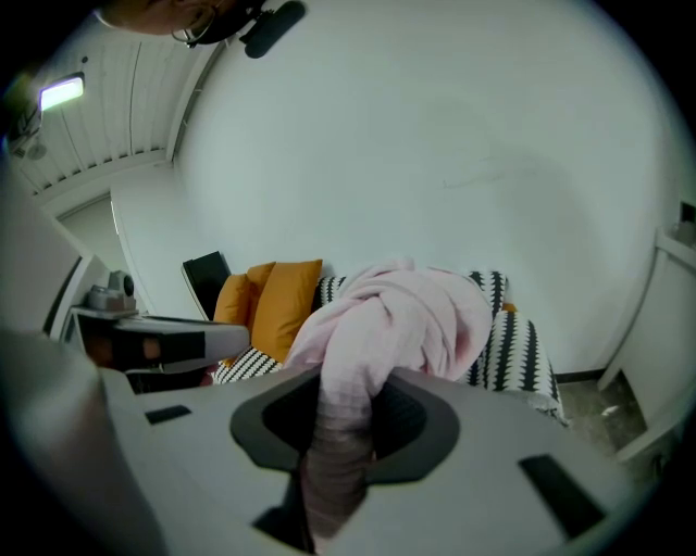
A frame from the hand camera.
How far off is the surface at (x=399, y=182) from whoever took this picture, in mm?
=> 478 mm
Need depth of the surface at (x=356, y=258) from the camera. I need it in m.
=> 0.67 m
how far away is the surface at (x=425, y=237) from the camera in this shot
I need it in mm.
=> 508 mm
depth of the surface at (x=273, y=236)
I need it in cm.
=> 87 cm
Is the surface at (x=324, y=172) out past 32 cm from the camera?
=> yes
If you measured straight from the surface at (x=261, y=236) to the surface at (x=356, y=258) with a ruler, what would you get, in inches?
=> 25 in
